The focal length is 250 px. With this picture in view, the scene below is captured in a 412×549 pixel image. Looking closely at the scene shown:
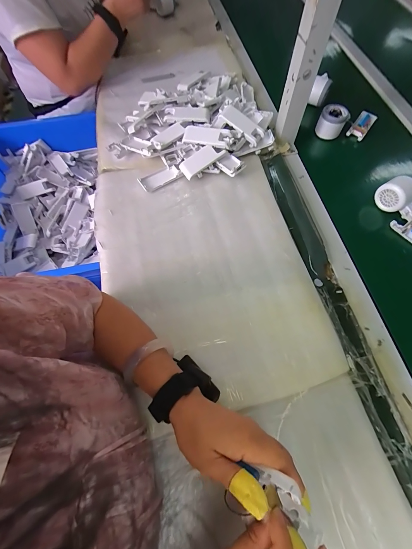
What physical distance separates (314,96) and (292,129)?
16.5 cm

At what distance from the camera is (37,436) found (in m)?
0.189

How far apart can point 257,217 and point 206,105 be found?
1.010ft

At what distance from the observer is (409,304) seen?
0.532 m

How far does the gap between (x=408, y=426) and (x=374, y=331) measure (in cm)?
13.1

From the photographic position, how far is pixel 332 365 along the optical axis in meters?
0.367

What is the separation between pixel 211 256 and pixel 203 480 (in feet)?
1.061

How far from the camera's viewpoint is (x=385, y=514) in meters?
0.300

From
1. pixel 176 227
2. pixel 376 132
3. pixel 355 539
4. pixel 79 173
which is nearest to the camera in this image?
pixel 355 539

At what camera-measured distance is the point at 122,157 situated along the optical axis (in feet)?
1.733

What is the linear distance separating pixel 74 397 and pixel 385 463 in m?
0.388

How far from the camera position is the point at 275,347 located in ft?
1.234

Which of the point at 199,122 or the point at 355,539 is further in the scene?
the point at 199,122

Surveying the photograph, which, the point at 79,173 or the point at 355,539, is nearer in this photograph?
the point at 355,539

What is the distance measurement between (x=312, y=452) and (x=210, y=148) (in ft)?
1.792

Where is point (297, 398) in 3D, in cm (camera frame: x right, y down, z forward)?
(13.1, 17.7, 35.1)

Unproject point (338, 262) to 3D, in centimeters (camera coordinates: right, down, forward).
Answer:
(24.0, -2.2, 44.9)

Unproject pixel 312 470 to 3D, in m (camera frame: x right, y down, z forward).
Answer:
(0.138, 0.254, 0.320)

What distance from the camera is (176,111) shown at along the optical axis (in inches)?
21.89

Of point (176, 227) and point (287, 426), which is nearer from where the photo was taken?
point (287, 426)

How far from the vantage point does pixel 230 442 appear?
0.228 m

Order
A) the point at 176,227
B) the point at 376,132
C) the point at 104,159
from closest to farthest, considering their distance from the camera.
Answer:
1. the point at 176,227
2. the point at 104,159
3. the point at 376,132

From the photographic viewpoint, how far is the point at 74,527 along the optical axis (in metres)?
0.198
